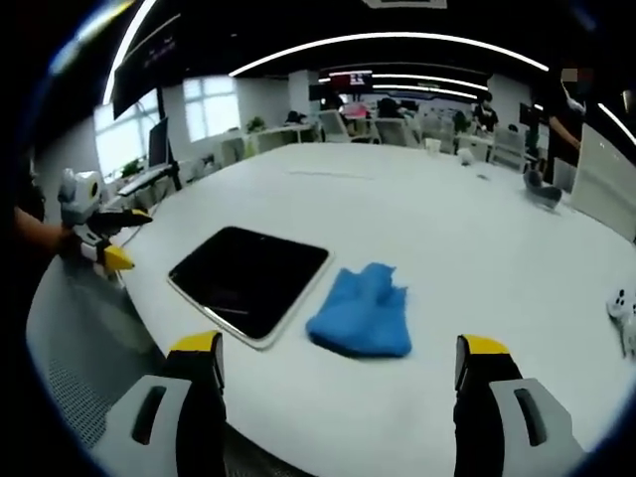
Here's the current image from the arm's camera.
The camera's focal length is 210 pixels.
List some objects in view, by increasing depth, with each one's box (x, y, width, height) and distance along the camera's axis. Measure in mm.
blue cloth: [306, 263, 105, 94], 186 mm
black tablet: [169, 227, 160, 113], 249 mm
white paper cup: [425, 138, 16, 16], 787 mm
office chair: [374, 118, 47, 30], 1854 mm
office chair: [318, 109, 53, 34], 2025 mm
office chair: [438, 117, 17, 37], 2153 mm
office chair: [420, 114, 21, 25], 2178 mm
green potted plant: [453, 110, 18, 24], 2234 mm
green potted plant: [246, 116, 20, 17], 4012 mm

